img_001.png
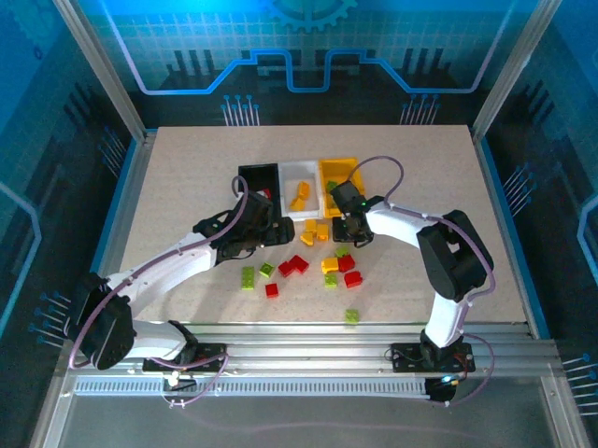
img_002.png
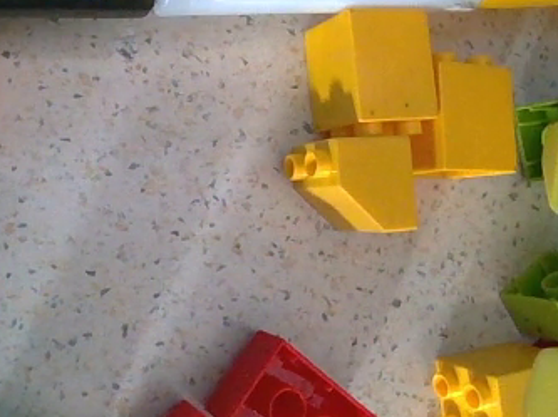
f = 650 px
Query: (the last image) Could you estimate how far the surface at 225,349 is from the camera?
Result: 22.8 cm
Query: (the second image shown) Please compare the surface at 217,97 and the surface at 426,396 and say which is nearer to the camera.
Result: the surface at 217,97
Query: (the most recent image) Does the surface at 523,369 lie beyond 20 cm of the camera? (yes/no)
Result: yes
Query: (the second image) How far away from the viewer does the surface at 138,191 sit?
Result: 21.5 cm
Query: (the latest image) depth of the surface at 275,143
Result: 23.7 cm
